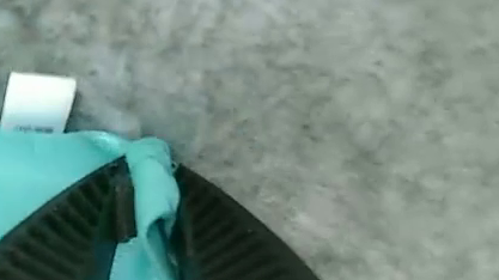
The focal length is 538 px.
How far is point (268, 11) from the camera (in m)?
0.106
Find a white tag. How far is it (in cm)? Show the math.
Location: (37, 100)
Endpoints: (3, 99), (73, 107)
Span in pixels = sqrt((73 - 3)**2 + (107 - 99)**2) = 70 px
Actual span ~ 1.5 cm
Depth = focal length * actual span / span in pixels = 538 * 1.5 / 70 = 11.5 cm
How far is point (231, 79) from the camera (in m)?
0.114
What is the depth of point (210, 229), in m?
0.105
